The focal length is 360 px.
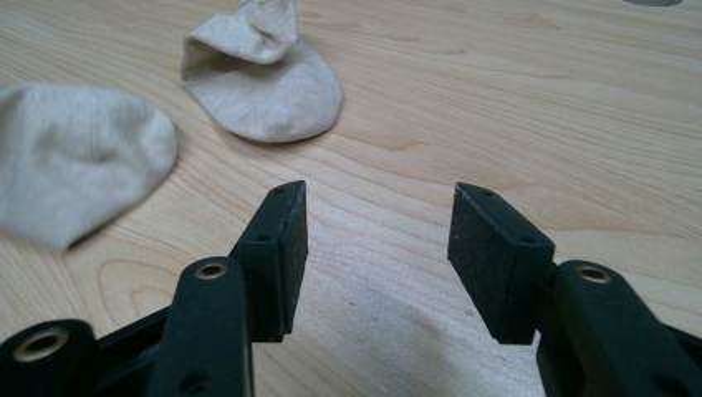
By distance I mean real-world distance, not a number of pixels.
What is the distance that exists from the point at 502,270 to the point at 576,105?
16.3 cm

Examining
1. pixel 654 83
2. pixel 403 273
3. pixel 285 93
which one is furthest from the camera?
pixel 654 83

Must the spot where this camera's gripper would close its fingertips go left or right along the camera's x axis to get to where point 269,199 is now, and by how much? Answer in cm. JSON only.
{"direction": "left", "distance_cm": 3.0}

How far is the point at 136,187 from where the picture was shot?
168mm

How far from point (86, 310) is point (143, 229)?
0.037 m

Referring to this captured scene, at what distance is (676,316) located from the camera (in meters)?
0.119

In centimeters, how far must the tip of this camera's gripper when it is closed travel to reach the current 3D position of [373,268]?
2.9

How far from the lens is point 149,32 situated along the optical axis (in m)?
0.270

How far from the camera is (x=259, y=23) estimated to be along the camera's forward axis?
0.661 ft

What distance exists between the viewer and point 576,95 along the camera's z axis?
199 millimetres

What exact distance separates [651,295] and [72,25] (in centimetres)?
40.1

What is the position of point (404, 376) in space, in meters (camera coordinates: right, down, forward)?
(0.017, 0.055, 0.110)

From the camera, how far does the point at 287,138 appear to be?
0.172 metres

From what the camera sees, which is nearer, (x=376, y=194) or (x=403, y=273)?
(x=403, y=273)

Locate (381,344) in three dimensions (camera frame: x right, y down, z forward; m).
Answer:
(0.010, 0.047, 0.117)

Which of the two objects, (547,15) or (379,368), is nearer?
(379,368)

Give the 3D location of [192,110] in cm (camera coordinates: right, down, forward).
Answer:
(-9.0, -5.1, 20.5)

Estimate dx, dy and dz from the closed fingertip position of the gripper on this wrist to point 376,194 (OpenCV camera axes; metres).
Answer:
(0.003, -0.010, 0.046)

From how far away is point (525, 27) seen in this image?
0.252 metres

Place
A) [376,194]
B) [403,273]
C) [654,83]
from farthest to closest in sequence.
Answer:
1. [654,83]
2. [376,194]
3. [403,273]

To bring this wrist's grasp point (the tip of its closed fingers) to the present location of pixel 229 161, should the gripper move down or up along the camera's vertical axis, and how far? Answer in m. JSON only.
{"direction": "up", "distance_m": 0.027}

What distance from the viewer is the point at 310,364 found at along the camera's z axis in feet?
0.374

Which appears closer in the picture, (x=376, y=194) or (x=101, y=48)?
(x=376, y=194)

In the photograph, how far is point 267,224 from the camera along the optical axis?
0.257 feet

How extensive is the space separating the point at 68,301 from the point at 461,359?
0.141m

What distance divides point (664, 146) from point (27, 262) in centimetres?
28.6

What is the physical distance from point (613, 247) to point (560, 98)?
3.84 inches
